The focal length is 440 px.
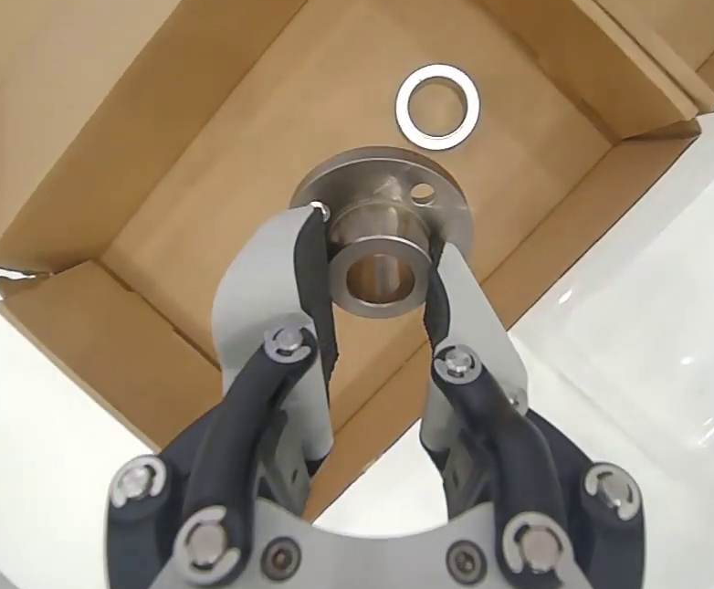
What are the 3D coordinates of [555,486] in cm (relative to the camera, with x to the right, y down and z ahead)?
(3.2, 3.0, 7.0)

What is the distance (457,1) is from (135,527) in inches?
11.42

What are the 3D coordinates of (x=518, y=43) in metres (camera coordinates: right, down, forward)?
(0.097, -0.151, 0.244)

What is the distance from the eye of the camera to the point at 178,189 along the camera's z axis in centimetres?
28.5

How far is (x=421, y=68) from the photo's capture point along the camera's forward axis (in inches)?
9.56

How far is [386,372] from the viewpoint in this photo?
0.973 ft

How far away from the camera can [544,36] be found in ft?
0.725

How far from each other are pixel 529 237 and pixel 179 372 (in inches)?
9.33

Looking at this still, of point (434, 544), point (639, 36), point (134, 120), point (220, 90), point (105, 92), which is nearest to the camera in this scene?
point (434, 544)

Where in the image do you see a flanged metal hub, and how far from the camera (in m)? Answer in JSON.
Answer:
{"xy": [377, 206], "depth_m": 0.121}

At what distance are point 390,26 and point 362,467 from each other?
10.18 inches

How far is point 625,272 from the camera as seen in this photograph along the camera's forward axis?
10.63 inches

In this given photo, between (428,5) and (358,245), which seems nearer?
(358,245)

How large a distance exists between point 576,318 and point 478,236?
0.274 ft

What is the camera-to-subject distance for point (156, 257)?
0.297 m

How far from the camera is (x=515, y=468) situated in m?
0.072

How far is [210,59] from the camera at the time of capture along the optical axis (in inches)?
9.42

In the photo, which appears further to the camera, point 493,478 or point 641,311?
point 641,311
